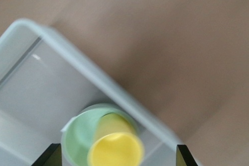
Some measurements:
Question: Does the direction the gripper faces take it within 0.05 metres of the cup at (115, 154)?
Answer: no

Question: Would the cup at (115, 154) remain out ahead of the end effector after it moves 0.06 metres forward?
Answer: yes

